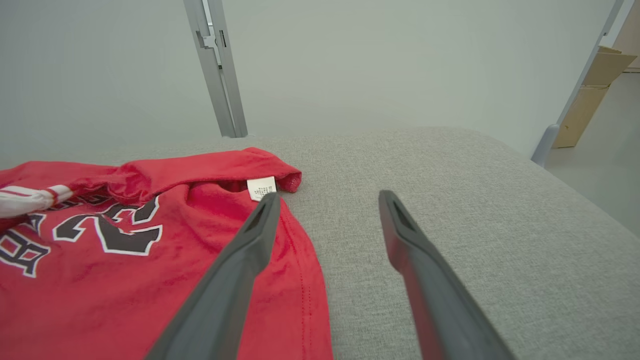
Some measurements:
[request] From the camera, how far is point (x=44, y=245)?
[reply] Looks like 18.1 cm.
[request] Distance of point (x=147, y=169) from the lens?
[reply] It's roughly 24.6 cm from the lens.
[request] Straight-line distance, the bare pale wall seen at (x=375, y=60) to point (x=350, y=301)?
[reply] Just about 60.2 cm.
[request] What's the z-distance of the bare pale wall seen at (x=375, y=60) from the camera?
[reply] It's about 62.1 cm away.
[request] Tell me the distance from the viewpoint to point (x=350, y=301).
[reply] Around 17.3 cm.
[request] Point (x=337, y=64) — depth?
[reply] The camera is 61.9 cm from point (x=337, y=64).
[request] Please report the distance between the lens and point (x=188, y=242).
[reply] I'd say 20.2 cm.
